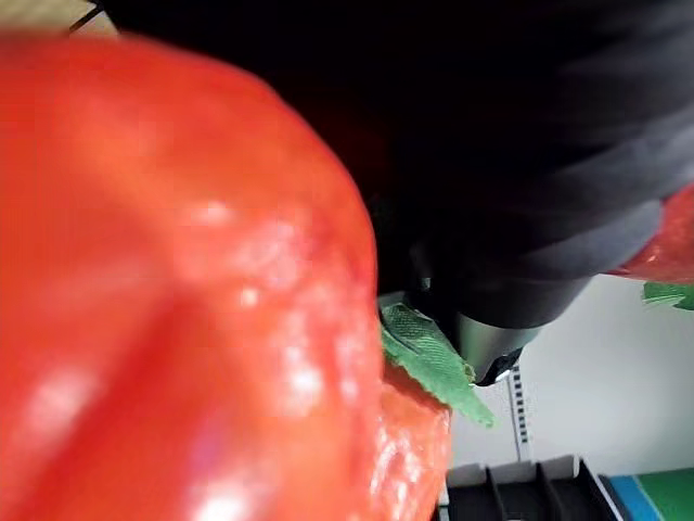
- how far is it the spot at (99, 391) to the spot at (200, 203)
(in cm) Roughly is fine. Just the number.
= 5
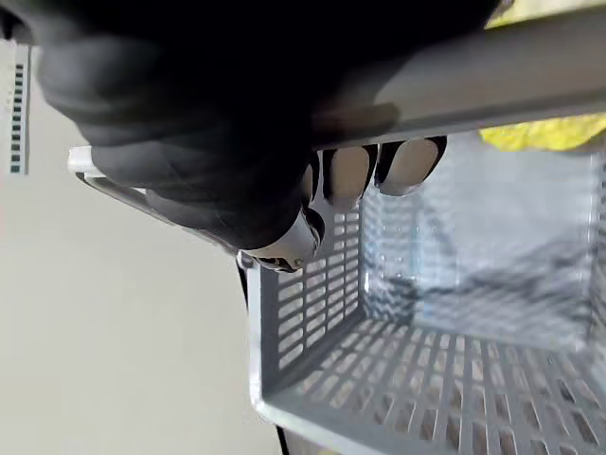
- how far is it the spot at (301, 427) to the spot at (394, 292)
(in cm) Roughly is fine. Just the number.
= 18
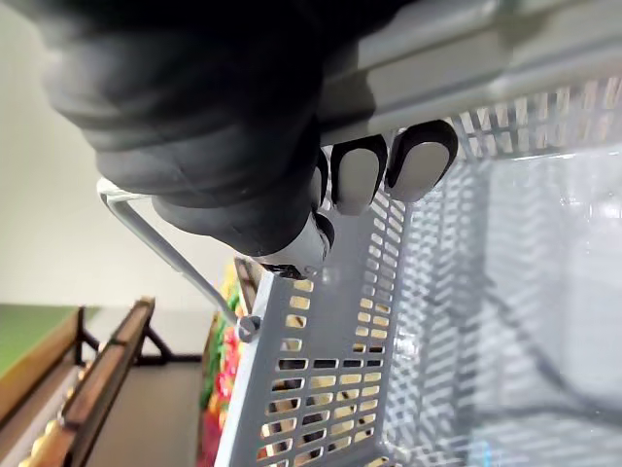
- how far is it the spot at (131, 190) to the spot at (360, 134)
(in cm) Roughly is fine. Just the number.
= 6
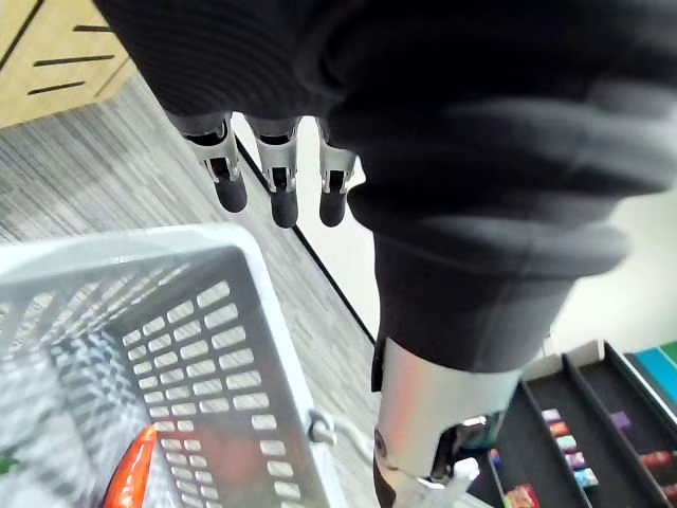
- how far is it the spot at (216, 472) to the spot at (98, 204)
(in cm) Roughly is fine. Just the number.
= 84
